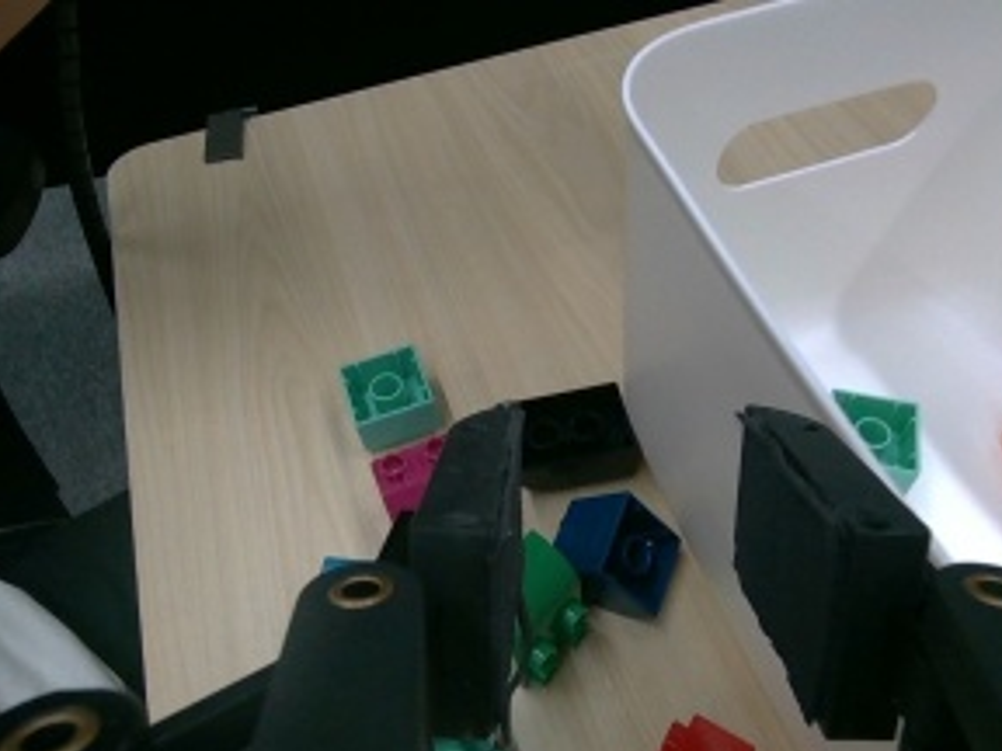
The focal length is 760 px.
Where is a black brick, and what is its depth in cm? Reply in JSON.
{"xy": [575, 436], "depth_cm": 28.2}
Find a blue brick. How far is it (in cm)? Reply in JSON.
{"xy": [621, 551], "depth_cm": 25.5}
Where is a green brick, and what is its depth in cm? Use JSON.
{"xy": [547, 599], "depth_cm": 23.0}
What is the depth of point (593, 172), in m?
0.404
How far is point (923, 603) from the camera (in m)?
0.072
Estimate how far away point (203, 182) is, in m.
0.410
